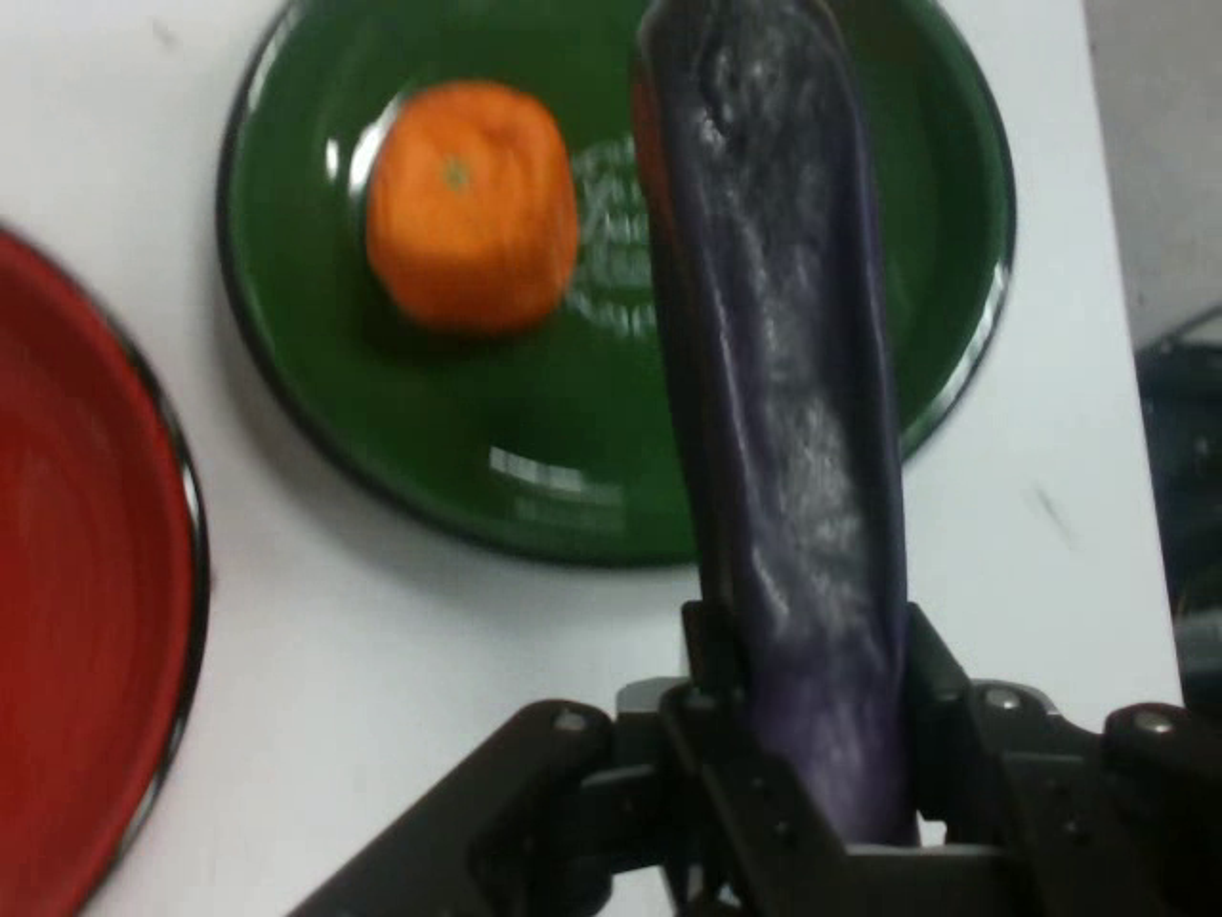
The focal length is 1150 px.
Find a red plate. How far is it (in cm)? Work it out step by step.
Pixel: (75, 595)
Edges: (105, 312), (105, 879)
Span in the image = 879 - 312 = 567 px
True span ≈ 14.2 cm
Distance = focal length * true span / span in the image = 1150 * 14.2 / 567 = 28.8 cm
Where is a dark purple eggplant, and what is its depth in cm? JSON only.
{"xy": [781, 404], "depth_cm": 16.0}
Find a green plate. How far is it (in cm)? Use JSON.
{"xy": [571, 497], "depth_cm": 33.2}
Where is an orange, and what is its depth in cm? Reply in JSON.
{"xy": [474, 205], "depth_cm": 31.1}
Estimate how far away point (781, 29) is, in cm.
16.4
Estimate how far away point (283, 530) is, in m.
0.332
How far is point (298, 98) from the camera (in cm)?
34.2
